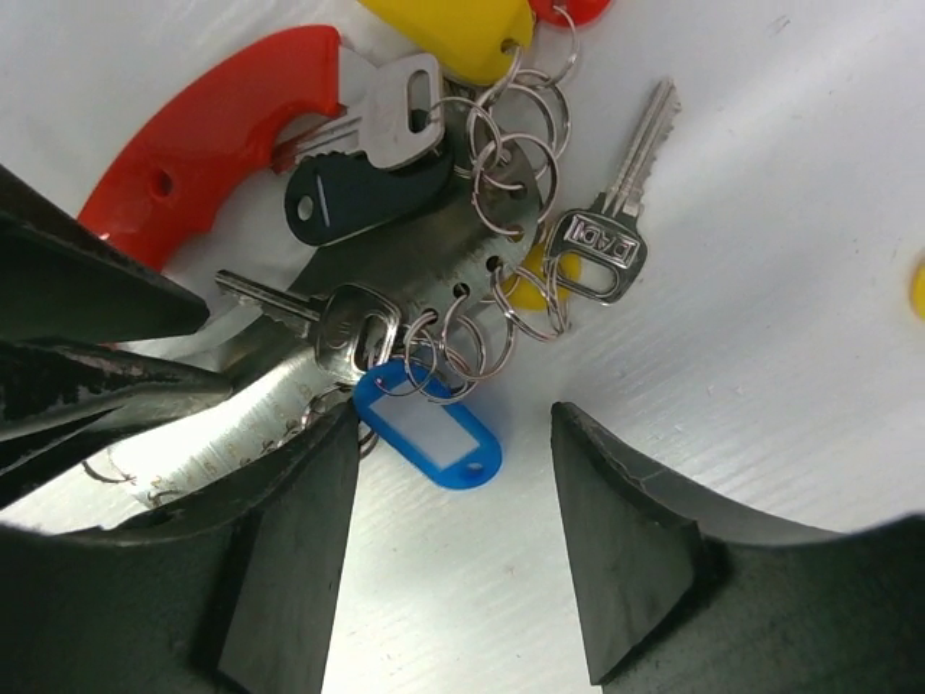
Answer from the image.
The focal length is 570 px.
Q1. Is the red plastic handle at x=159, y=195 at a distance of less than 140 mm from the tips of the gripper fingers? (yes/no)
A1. Yes.

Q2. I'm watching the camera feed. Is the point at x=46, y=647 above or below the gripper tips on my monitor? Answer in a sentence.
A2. The point at x=46, y=647 appears below the gripper tips in the camera image.

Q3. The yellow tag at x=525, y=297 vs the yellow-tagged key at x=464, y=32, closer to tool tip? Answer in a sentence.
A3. It would be the yellow tag.

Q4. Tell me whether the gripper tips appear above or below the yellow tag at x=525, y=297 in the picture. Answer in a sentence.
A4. In the picture, the gripper tips are below the yellow tag at x=525, y=297.

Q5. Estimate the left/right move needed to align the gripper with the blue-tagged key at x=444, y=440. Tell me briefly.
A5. Looks like 3 mm left.

